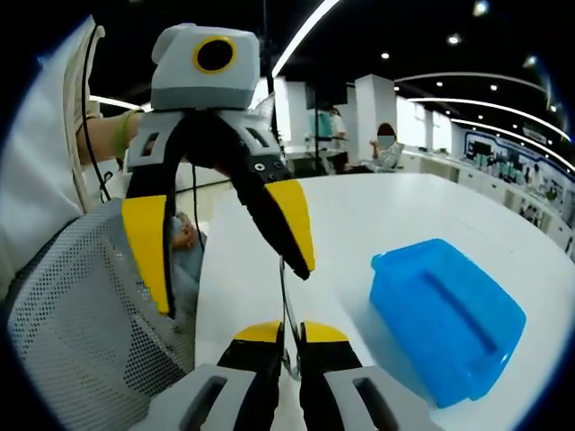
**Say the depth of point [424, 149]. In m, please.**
About 4.214 metres.

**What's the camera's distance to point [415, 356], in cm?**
About 10.6 centimetres.

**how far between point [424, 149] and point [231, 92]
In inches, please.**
About 245.1 inches.

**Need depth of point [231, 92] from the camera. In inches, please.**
About 3.8 inches.

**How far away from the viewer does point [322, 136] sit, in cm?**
About 165.6 centimetres.

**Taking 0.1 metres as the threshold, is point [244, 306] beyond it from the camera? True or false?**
True.

